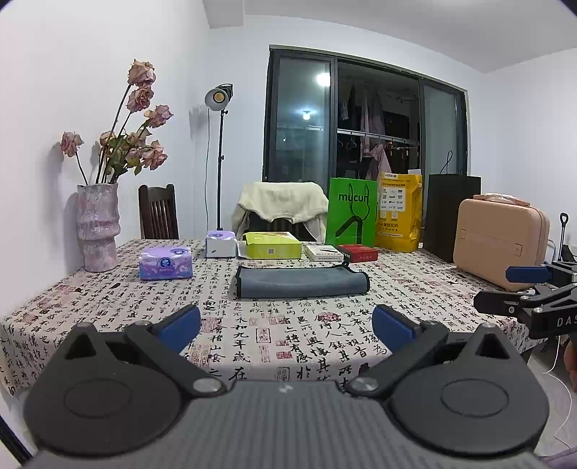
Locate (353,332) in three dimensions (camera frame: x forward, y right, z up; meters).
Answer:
(0.422, 0.112, -0.154)

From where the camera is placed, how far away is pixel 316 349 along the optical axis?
0.373 metres

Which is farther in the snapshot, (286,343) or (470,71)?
(470,71)

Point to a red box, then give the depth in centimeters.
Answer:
[359, 253], 84.2 centimeters

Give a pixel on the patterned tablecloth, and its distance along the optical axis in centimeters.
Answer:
[252, 336], 40.5 centimeters

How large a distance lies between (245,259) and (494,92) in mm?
3949

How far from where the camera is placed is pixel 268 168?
2403 mm

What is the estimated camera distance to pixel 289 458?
3.7 centimetres

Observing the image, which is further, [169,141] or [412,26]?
[412,26]

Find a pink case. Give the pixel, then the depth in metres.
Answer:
(500, 242), 0.568 metres

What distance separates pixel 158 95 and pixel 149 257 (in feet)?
3.446

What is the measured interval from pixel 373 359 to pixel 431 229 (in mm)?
840

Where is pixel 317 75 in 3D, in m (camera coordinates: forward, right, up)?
(2.283, 0.310, 1.613)

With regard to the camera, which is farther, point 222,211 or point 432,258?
point 222,211

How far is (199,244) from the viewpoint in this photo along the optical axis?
3.293 ft

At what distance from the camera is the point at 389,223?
1.010m

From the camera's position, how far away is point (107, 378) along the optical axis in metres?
0.051

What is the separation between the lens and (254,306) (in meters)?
0.509

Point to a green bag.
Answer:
(352,213)

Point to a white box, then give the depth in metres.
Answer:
[221, 244], 0.821 metres

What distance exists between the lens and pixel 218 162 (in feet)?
6.693

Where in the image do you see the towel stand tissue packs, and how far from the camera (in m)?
(166, 263), 0.599 m

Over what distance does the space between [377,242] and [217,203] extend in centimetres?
142.1
